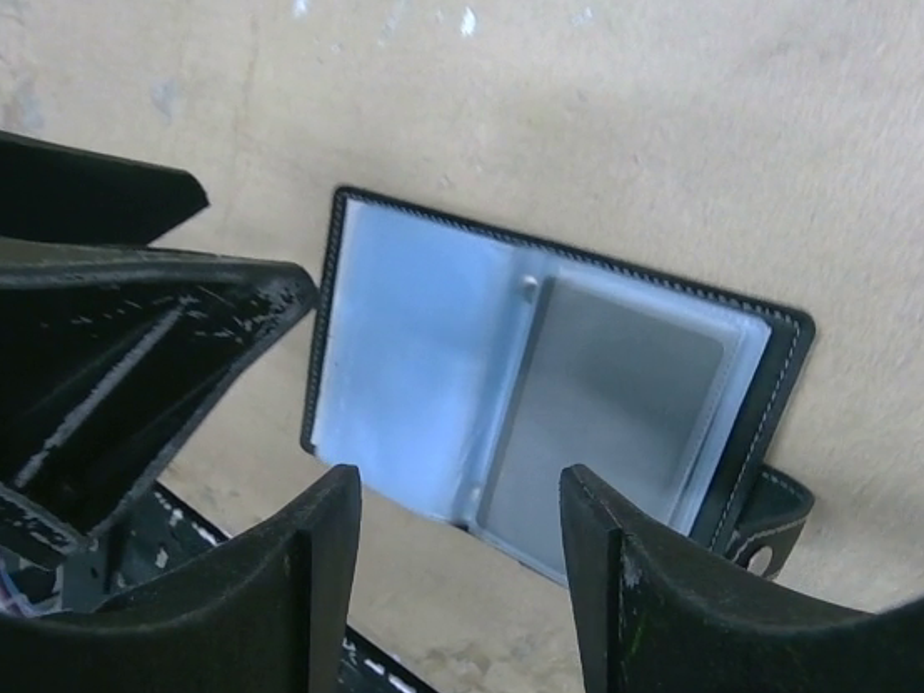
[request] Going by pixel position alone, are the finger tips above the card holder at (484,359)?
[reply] no
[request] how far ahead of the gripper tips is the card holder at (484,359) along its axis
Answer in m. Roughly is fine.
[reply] 0.06
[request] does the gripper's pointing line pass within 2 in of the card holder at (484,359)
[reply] yes
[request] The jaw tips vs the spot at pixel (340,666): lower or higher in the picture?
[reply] higher
